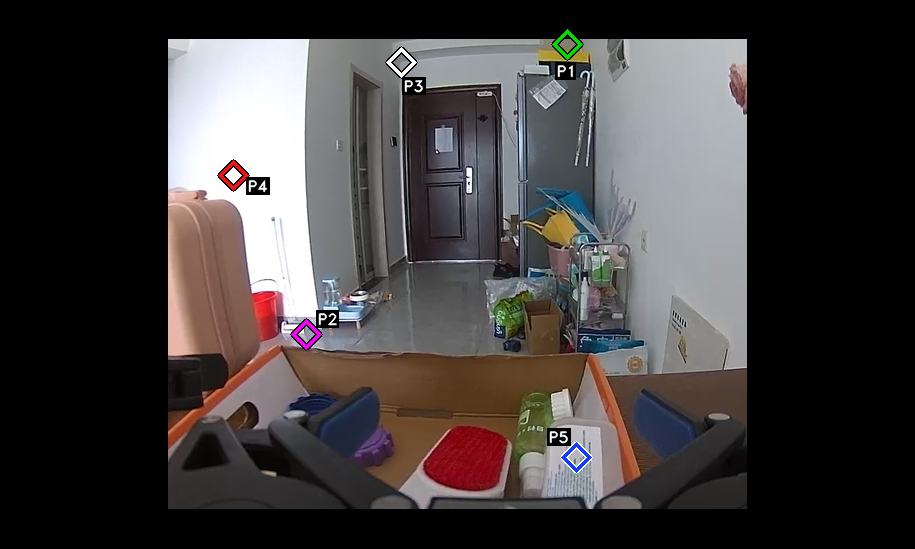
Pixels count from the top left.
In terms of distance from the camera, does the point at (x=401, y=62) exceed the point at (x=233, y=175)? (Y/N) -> Y
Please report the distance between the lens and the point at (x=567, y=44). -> approximately 9.9 ft
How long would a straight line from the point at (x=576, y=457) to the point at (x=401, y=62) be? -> approximately 16.2 ft
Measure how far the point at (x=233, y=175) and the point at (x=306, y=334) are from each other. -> approximately 4.4 ft
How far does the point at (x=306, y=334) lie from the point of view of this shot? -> approximately 8.9 ft
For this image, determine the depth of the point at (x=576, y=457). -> approximately 0.6 ft
